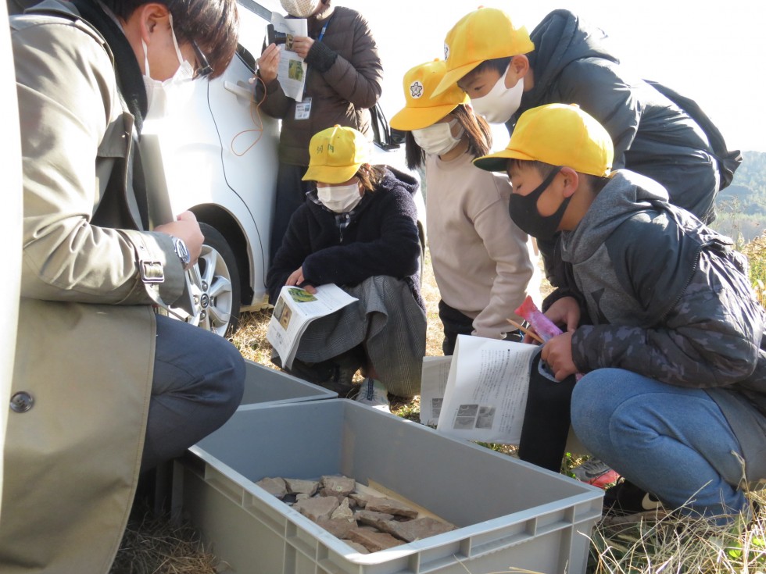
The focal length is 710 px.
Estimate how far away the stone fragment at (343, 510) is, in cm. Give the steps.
Edges: (348, 497), (348, 521)
True size ~ 6.8 cm
Size in the image = 521 - 497 = 24 px
Distance from the camera = focal length * true size / size in the image = 710 * 6.8 / 24 = 201.2 cm
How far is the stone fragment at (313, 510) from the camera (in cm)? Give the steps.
Edges: (294, 508), (339, 500)
True size ~ 13.3 cm
Size in the image = sqrt((339 - 294)**2 + (508 - 500)**2) = 46 px
Distance from the camera = focal length * true size / size in the image = 710 * 13.3 / 46 = 205.3 cm
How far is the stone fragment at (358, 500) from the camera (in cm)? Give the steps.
Edges: (347, 496), (370, 499)
True size ~ 7.3 cm
Size in the image = sqrt((370 - 347)**2 + (499 - 496)**2) = 23 px
Distance from the camera = focal length * true size / size in the image = 710 * 7.3 / 23 = 225.3 cm
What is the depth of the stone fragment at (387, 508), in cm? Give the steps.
Edges: (366, 502), (418, 513)
True size ~ 16.0 cm
Size in the image = sqrt((418 - 366)**2 + (513 - 502)**2) = 53 px
Distance from the camera = focal length * true size / size in the image = 710 * 16.0 / 53 = 214.3 cm
